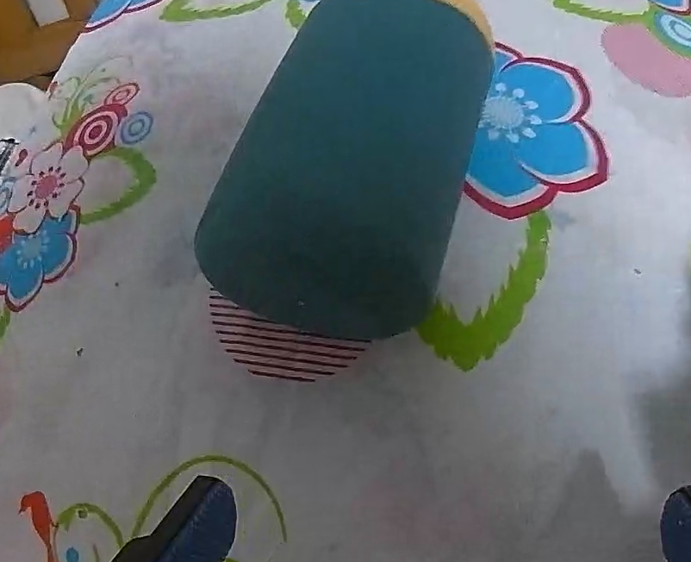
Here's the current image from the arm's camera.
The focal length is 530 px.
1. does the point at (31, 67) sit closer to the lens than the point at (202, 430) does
No
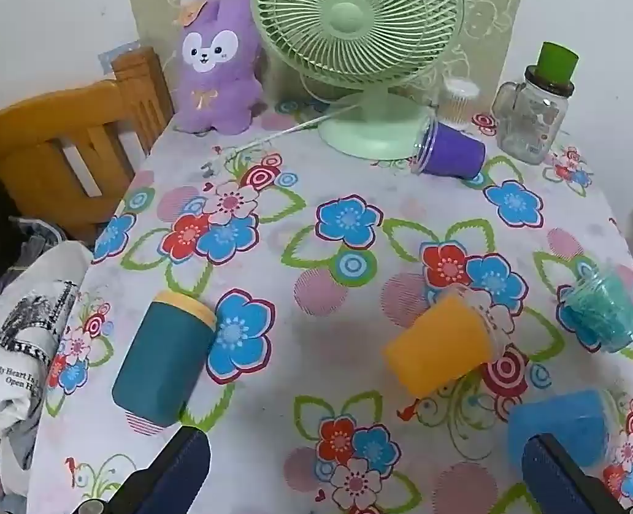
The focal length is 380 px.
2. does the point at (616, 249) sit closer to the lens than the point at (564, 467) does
No
